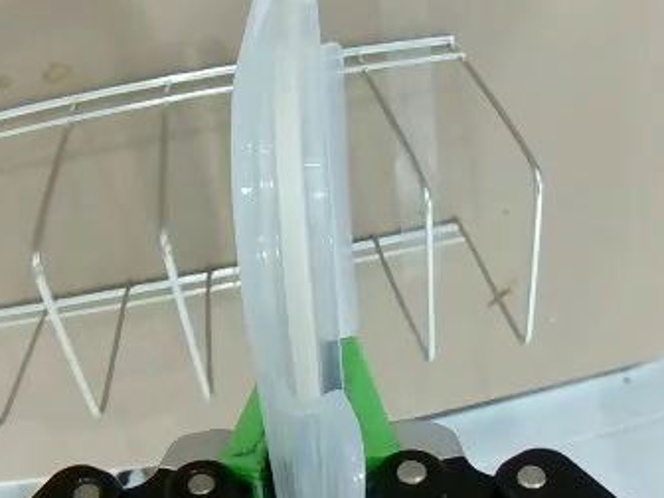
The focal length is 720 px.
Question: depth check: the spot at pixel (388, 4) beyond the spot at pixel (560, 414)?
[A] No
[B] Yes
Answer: [A] No

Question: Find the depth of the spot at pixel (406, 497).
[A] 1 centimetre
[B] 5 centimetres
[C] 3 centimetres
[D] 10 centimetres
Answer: [D] 10 centimetres

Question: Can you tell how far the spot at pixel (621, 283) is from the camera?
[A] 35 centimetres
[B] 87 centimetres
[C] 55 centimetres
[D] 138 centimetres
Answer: [A] 35 centimetres

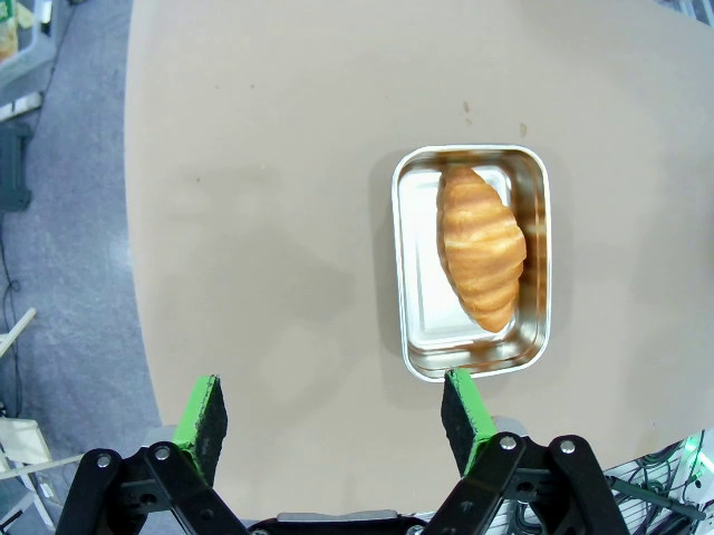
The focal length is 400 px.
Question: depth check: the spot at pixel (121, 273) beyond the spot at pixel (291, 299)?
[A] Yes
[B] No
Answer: [A] Yes

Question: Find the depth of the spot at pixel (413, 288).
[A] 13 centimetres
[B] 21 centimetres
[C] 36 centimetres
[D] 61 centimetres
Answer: [C] 36 centimetres

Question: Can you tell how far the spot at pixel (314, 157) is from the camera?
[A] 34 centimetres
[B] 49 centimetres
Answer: [A] 34 centimetres

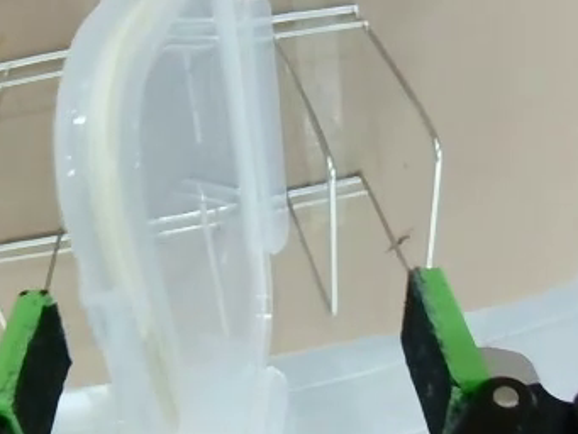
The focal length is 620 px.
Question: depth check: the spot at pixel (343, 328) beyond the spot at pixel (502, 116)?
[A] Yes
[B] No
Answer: [A] Yes

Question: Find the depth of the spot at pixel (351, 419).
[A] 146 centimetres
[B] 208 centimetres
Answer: [A] 146 centimetres

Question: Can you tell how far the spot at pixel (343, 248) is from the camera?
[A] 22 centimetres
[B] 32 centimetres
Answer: [B] 32 centimetres

